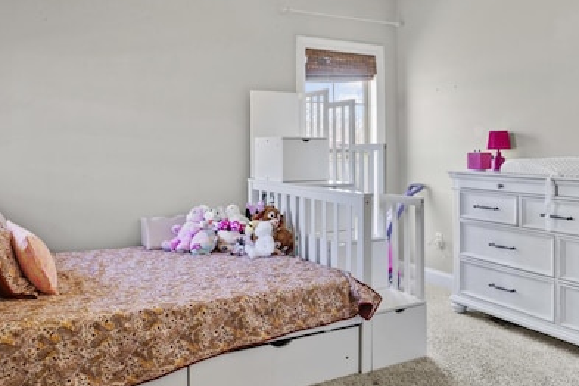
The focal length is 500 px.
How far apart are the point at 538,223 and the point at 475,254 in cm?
51

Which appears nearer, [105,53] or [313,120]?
[105,53]

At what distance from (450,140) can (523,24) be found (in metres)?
1.02

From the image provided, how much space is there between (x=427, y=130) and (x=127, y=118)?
249 cm

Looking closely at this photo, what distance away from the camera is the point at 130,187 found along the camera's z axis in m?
3.38

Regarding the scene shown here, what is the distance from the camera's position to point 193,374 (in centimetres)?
211

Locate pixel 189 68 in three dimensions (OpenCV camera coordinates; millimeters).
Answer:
(-732, -909, 3537)

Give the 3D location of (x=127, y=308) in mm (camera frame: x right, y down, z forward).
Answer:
(-658, 465, 2013)

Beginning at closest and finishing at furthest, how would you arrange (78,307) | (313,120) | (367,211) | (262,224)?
(78,307) → (367,211) → (262,224) → (313,120)

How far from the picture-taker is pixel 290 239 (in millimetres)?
3122

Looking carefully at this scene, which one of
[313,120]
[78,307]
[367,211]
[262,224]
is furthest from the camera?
[313,120]

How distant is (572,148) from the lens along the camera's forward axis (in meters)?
3.27

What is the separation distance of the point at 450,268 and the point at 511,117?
1295 millimetres

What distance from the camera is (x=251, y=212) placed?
135 inches

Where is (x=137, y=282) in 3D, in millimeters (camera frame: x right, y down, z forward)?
(-742, 431, 2419)

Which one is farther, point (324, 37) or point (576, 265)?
point (324, 37)

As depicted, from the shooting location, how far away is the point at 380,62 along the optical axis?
14.6 ft

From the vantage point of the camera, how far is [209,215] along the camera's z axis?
3.28m

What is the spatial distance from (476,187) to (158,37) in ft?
7.86

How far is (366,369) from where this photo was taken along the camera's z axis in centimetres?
256

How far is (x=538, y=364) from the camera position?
2.74m

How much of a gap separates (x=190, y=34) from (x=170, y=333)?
2.28 metres
